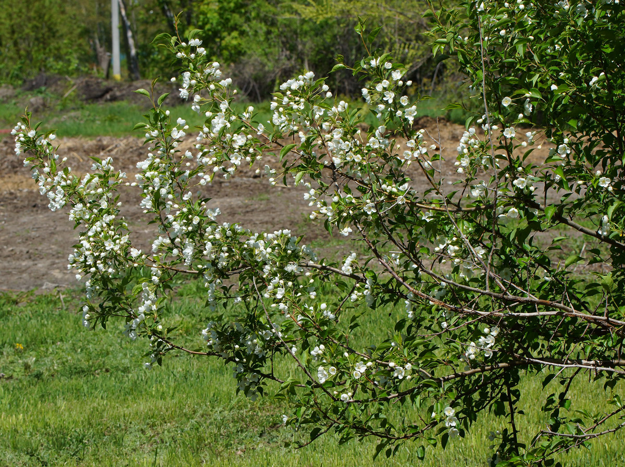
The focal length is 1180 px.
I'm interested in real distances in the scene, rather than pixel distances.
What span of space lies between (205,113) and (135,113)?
96.2ft

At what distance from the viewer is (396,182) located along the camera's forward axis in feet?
15.6

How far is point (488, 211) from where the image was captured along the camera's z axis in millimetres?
4703

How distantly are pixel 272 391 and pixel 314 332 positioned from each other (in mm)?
3994

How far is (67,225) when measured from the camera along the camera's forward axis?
57.4 feet

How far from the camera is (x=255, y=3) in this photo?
4350 cm

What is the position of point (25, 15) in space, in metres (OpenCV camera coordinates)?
(-14.62, -11.09, 59.94)

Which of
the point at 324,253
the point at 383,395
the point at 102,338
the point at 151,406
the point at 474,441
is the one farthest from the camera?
the point at 324,253

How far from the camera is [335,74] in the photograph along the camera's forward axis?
123ft

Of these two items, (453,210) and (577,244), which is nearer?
(453,210)

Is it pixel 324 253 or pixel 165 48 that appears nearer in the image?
pixel 165 48

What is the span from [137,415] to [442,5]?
164 inches

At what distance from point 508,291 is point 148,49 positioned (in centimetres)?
6987

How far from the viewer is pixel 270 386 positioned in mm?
8727

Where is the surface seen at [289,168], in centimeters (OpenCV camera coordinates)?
(-9, -26, 463)

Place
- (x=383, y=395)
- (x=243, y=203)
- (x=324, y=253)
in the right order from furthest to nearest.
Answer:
(x=243, y=203) > (x=324, y=253) > (x=383, y=395)

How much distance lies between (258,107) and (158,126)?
27.7 m

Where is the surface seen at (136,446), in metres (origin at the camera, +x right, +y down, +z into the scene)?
(-1.08, 1.30, 7.18)

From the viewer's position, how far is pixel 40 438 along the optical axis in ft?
23.7

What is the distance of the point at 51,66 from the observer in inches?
2253

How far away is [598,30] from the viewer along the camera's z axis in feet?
13.4

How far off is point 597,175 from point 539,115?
20933 mm

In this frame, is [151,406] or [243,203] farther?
[243,203]
